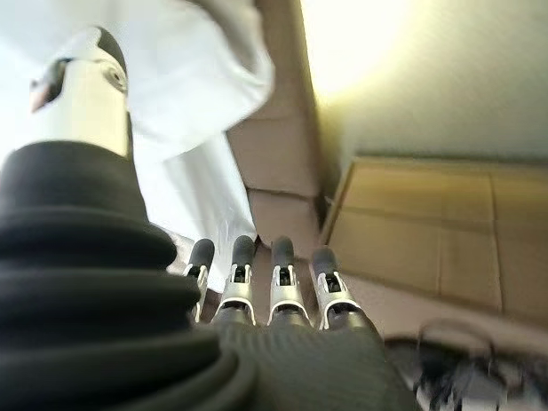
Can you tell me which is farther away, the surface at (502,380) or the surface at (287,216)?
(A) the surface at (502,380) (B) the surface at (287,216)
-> (B) the surface at (287,216)
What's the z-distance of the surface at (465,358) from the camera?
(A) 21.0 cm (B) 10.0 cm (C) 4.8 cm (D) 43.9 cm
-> (D) 43.9 cm
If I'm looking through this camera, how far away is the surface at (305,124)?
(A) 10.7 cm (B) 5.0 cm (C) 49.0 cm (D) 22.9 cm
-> (C) 49.0 cm
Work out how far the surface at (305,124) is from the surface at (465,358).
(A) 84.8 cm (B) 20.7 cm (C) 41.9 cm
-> (C) 41.9 cm
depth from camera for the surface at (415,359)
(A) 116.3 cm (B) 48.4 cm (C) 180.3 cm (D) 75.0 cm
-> (B) 48.4 cm
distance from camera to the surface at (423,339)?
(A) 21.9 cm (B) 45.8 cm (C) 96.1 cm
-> (B) 45.8 cm
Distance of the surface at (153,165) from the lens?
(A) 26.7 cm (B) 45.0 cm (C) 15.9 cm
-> (B) 45.0 cm
